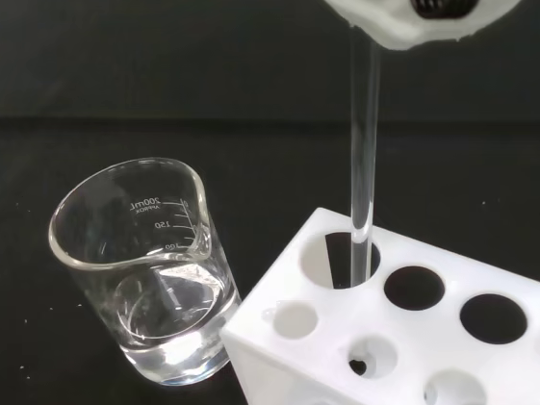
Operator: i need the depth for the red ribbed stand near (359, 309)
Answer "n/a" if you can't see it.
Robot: n/a
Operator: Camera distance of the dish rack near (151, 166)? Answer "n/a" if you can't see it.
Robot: n/a
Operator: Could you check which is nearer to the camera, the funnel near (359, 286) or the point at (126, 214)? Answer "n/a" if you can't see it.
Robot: n/a
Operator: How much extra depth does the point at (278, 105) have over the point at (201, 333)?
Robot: approx. 7.2 in
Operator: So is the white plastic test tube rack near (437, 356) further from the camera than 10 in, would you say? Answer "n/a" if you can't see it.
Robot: no
